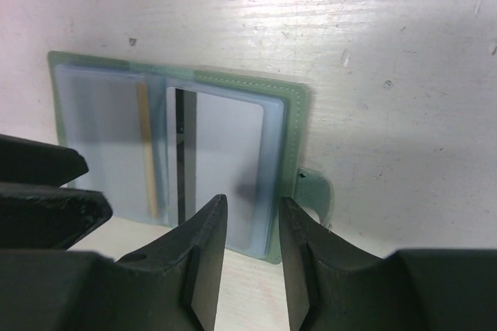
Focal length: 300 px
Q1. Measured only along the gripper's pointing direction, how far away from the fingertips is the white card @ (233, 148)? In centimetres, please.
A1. ~2.6 centimetres

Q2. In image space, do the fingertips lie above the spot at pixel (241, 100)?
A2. no

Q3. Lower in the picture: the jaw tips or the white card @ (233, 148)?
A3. the jaw tips

